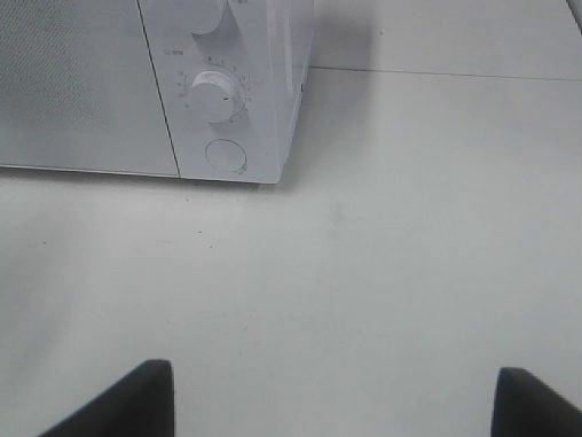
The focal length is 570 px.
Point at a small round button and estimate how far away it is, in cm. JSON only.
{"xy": [226, 155], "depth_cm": 49.4}
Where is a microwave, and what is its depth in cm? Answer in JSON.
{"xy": [180, 88], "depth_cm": 45.0}
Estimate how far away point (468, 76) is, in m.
0.665
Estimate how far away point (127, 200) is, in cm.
52.6
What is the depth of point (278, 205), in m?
0.520
